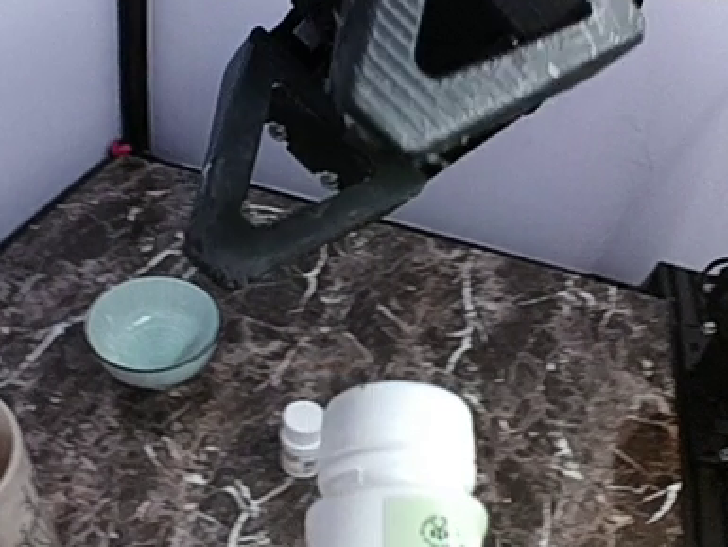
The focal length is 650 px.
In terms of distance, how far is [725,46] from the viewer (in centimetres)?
58.6

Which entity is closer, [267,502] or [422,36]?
[422,36]

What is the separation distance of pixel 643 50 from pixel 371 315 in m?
0.402

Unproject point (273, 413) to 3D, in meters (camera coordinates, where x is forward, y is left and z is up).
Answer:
(0.523, 0.075, -0.115)

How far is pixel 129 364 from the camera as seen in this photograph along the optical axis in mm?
499

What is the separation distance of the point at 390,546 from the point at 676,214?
747mm

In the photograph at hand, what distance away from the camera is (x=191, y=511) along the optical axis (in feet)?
1.440

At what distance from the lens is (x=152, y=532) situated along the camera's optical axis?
0.421 m

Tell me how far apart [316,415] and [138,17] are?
0.587 meters

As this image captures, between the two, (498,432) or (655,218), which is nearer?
(498,432)

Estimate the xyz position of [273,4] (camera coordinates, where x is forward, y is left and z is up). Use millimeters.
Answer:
(723, 110, 318)

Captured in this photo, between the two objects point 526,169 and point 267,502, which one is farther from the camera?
point 526,169

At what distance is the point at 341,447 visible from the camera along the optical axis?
0.319 ft

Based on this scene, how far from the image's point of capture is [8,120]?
62.4 cm

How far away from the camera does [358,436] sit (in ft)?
0.317

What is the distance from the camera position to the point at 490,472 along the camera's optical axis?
19.60 inches

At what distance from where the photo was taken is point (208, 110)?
0.826m

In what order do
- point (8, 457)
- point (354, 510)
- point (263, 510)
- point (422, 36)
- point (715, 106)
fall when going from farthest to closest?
1. point (715, 106)
2. point (263, 510)
3. point (8, 457)
4. point (422, 36)
5. point (354, 510)

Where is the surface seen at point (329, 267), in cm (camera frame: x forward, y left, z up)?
(68.3, 3.6, 0.6)

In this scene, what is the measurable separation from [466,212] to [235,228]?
69.1 cm

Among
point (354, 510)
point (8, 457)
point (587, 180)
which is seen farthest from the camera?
point (587, 180)

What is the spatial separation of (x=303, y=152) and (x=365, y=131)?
3.60 inches

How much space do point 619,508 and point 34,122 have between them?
2.345 feet
